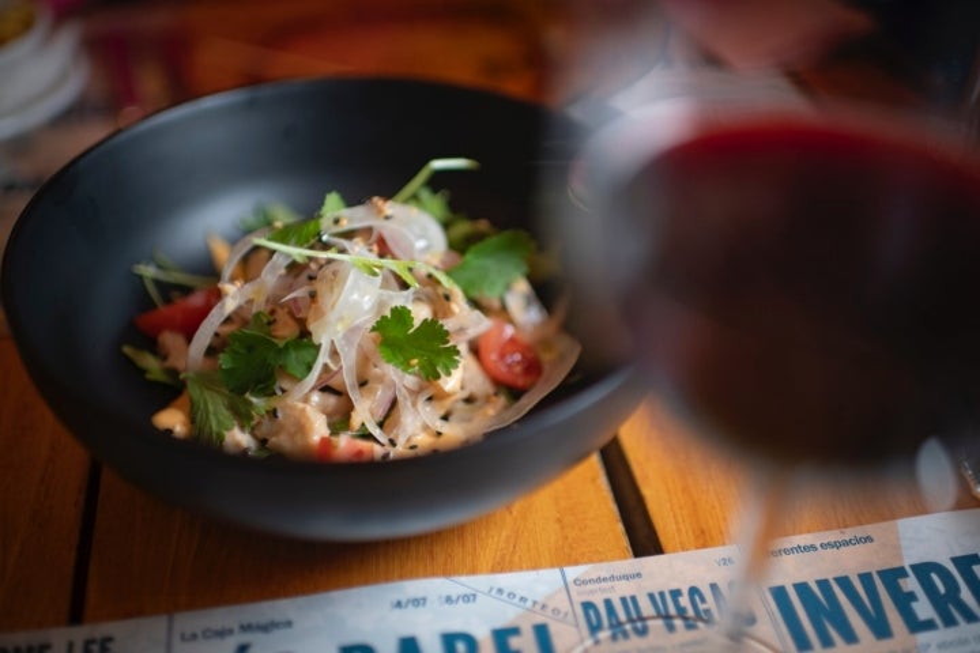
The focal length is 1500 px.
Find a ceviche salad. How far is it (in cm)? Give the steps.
Position in the image: (355, 331)
Edges: (127, 351), (560, 314)
Size in the image = √((560 - 127)² + (351 - 314)²) = 435 px
Physical size ≈ 13.4 cm
Distance from the camera = focal length · physical size / size in the image = 1500 · 13.4 / 435 = 46.2 cm
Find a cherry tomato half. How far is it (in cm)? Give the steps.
Position in the image: (178, 313)
Edges: (138, 328), (219, 298)
Size in the image = √((219 - 138)² + (328 - 298)²) = 86 px
Physical size ≈ 2.8 cm
Distance from the camera = focal length · physical size / size in the image = 1500 · 2.8 / 86 = 48.8 cm
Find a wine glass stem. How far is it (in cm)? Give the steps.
Position in the image: (756, 543)
Edges: (731, 640), (775, 467)
Size in the image = √((775 - 731)² + (640 - 467)²) = 179 px
Physical size ≈ 4.6 cm
Distance from the camera = focal length · physical size / size in the image = 1500 · 4.6 / 179 = 38.5 cm
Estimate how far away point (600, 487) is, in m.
0.461
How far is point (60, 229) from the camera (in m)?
0.469
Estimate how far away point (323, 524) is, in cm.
39.6
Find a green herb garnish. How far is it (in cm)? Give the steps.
Position in the image: (263, 358)
Edges: (219, 366), (317, 347)
Size in the image = √((317 - 219)² + (366 - 347)²) = 100 px
Physical size ≈ 3.0 cm
Distance from the camera = focal length · physical size / size in the image = 1500 · 3.0 / 100 = 45.0 cm
